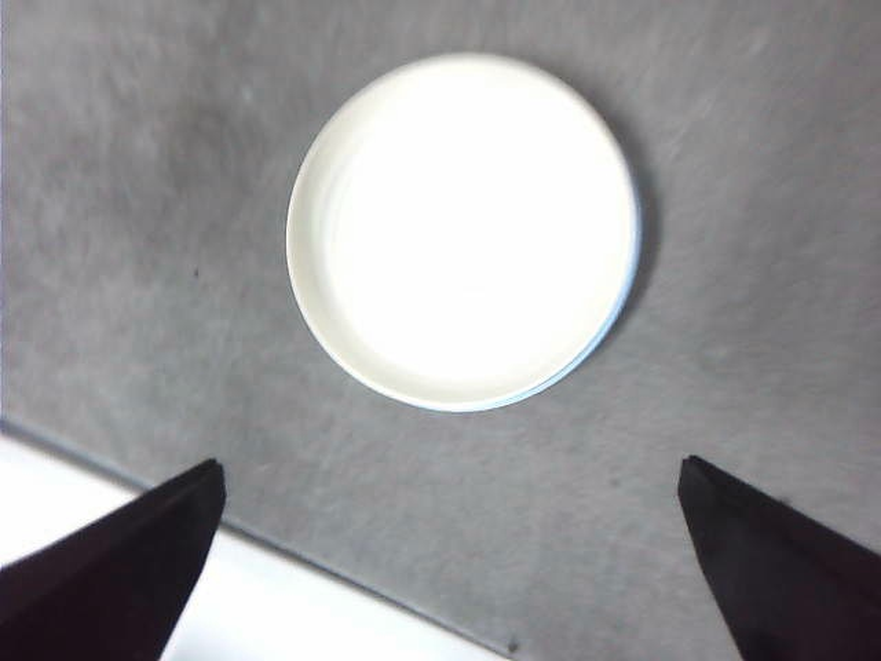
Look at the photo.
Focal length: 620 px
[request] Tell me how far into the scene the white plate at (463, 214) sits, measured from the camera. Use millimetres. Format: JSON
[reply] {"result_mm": 380}
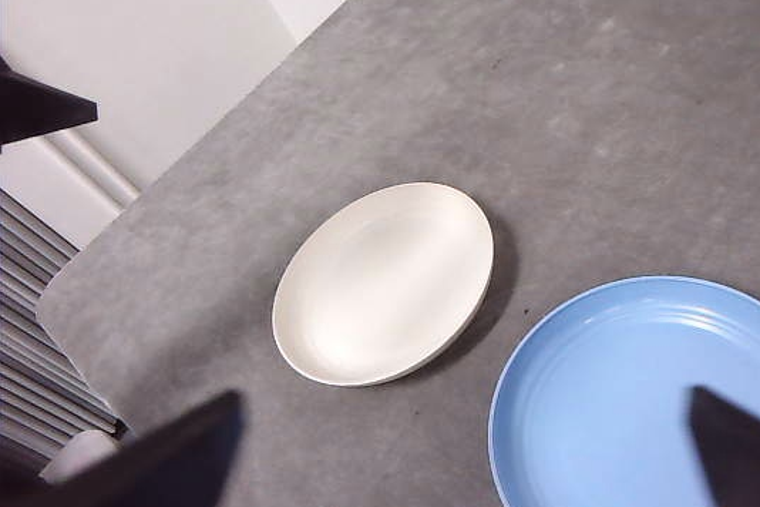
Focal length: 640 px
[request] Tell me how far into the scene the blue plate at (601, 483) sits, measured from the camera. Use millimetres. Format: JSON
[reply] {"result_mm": 381}
